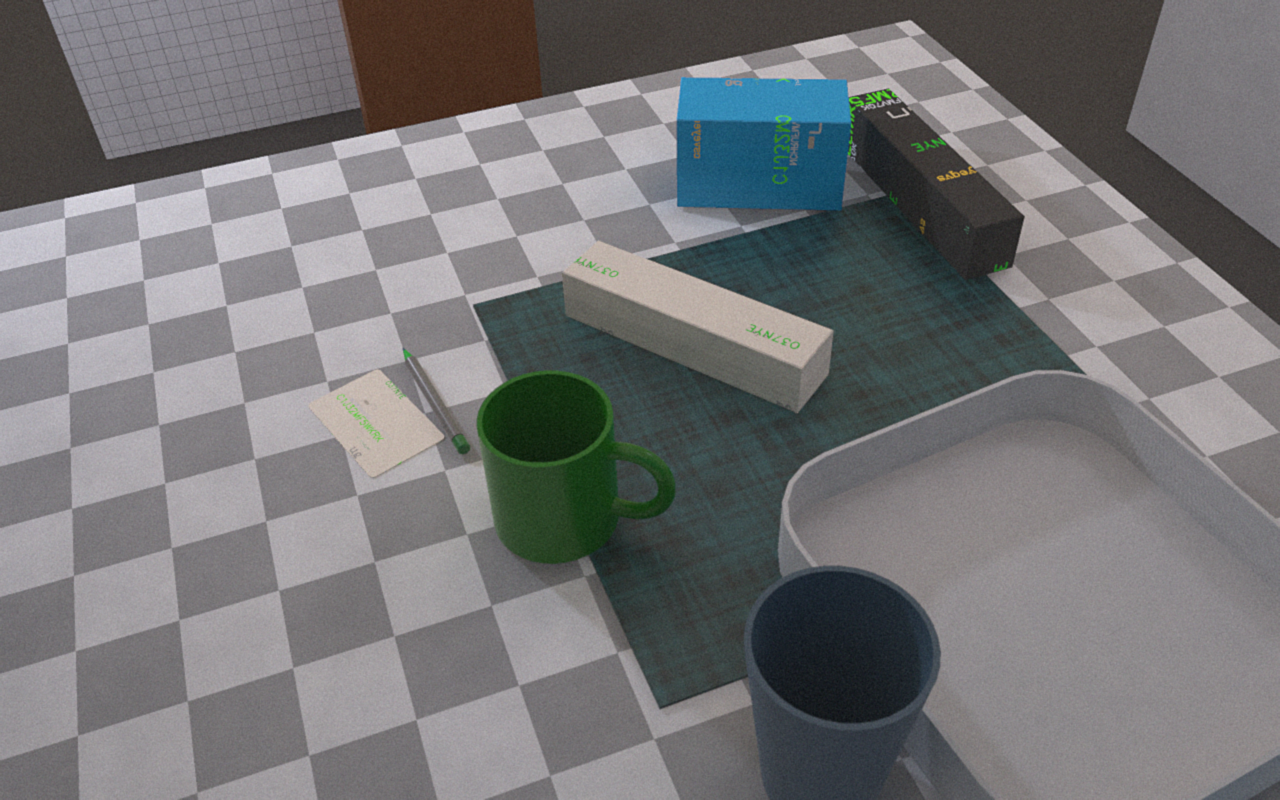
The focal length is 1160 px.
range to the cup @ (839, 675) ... 56 cm.
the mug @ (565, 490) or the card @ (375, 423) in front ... The mug.
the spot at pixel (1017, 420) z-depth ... 73 cm.
